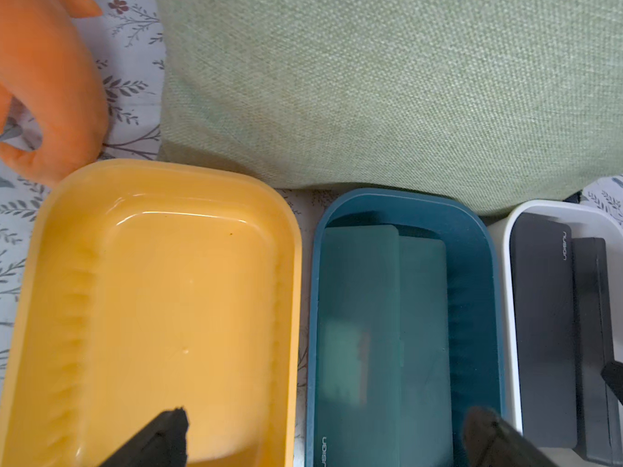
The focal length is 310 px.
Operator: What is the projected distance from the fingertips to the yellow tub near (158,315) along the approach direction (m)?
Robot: approx. 0.137m
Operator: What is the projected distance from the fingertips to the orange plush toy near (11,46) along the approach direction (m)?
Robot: approx. 0.171m
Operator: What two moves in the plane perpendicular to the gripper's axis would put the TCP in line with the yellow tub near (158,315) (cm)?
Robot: 14.0cm to the left and 6.5cm down
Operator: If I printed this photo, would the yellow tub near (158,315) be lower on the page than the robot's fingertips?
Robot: no
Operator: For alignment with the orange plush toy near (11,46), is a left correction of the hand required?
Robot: yes
